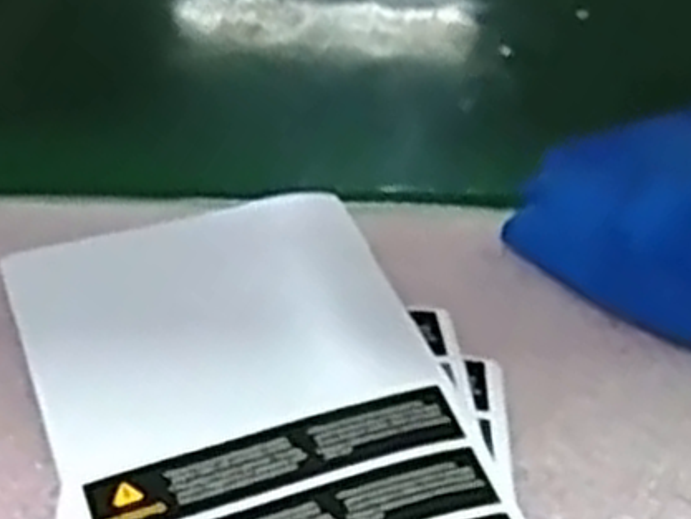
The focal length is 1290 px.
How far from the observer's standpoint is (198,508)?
0.40m

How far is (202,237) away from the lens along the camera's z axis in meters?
0.49

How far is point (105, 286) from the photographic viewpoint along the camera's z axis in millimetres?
474

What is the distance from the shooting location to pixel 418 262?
48.6 cm

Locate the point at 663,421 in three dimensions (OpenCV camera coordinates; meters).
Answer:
(0.108, 0.055, 0.431)

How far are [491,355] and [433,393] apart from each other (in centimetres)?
3.3

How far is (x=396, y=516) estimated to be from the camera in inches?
15.42

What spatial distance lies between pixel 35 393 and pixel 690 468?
22.0cm

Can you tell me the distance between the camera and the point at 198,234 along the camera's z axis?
49.2 cm

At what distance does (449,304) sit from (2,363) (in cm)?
15.8

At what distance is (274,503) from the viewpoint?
39.4 centimetres

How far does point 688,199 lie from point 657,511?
0.443 ft

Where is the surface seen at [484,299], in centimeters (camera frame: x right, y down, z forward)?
(5.1, 1.5, 47.5)

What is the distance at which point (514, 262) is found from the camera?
0.49 metres

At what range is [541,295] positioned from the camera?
0.48 m

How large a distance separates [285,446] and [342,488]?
2.5 centimetres

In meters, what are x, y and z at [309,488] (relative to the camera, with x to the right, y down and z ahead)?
(-0.011, 0.071, 0.399)
